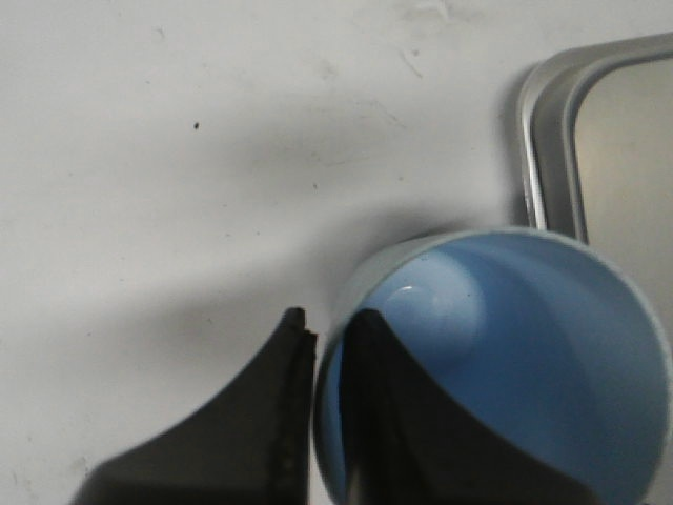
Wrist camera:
Query: Locate the cup with one point.
Result: <526, 358>
